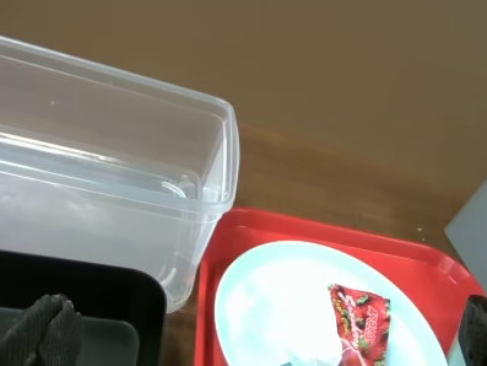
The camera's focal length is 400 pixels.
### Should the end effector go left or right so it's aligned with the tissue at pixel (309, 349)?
Right, I think.

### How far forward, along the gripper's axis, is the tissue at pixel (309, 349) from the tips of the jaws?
Something like 5.3 inches.

